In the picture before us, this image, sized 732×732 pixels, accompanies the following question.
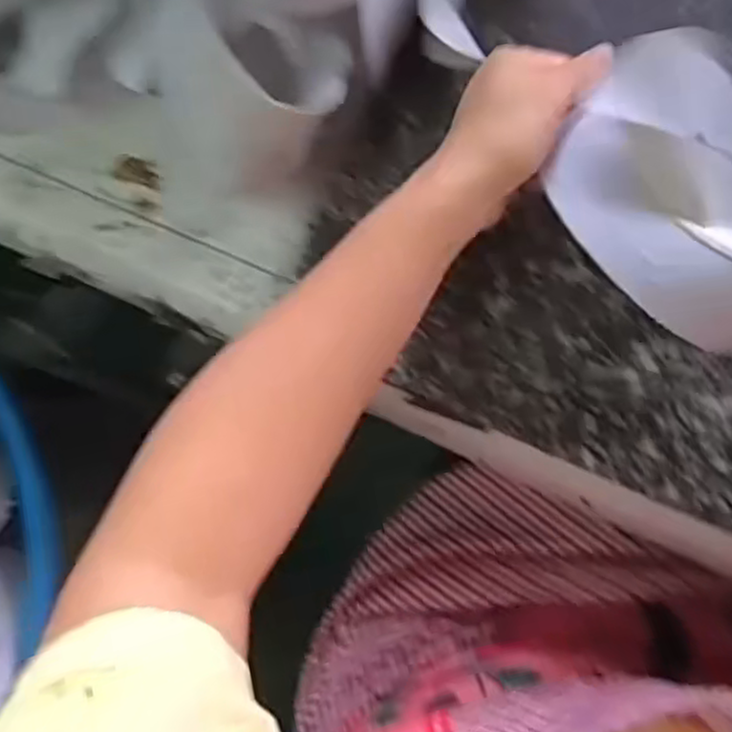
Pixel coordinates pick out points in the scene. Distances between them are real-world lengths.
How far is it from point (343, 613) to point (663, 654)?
193 millimetres

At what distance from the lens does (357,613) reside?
48.8 cm

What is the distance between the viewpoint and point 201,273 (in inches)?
16.91

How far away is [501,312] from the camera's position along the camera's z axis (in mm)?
386

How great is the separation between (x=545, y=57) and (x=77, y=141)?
287 millimetres

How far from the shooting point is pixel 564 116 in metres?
0.31

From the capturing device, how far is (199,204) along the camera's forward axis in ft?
1.42

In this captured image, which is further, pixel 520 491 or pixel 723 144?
pixel 520 491

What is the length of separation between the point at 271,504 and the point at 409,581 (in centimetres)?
20.3

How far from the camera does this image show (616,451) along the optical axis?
37.5 cm

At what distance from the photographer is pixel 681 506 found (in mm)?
372

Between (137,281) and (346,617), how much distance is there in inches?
9.63

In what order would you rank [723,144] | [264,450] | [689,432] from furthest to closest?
[689,432], [723,144], [264,450]

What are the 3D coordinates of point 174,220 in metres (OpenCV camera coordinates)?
(-0.112, -0.091, 0.434)

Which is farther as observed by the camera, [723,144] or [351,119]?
[351,119]

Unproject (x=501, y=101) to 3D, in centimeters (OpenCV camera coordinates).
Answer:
(5.9, -11.6, 29.7)

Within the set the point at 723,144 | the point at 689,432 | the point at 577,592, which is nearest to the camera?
the point at 723,144

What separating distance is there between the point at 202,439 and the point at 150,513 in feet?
0.10

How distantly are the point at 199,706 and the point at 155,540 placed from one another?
5.9 centimetres

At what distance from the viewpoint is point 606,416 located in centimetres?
37.7

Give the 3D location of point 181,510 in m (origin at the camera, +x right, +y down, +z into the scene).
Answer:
(-0.064, 0.047, 0.278)

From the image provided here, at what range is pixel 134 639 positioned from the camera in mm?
252
